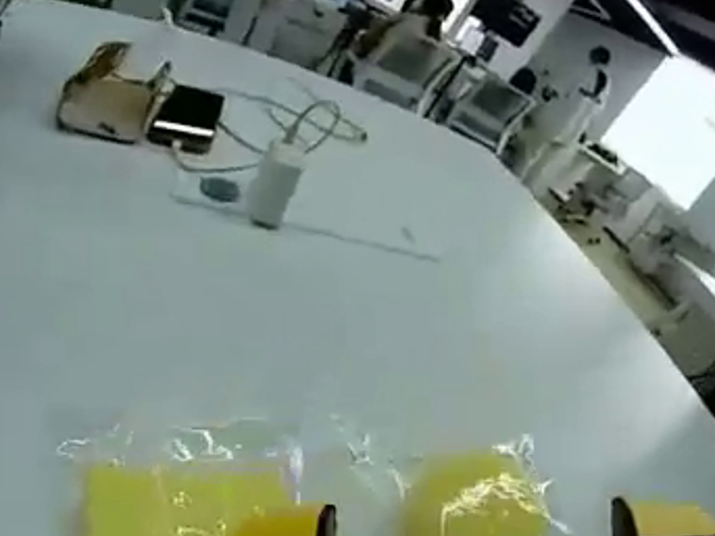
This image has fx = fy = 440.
The z-distance from the camera to the surface at (465, 34) is 11 feet.
Of the pair the surface at (347, 36) and the surface at (634, 211), the one farther out is the surface at (634, 211).
The surface at (482, 124) is at a depth of 10 feet.
Between the surface at (484, 401) and the surface at (163, 518), the one closer to the camera is the surface at (163, 518).
Going straight from the surface at (163, 518) to the surface at (465, 34) covers 13 feet.
The straight-line distance between the surface at (484, 401) and the surface at (347, 36) is 10 feet.
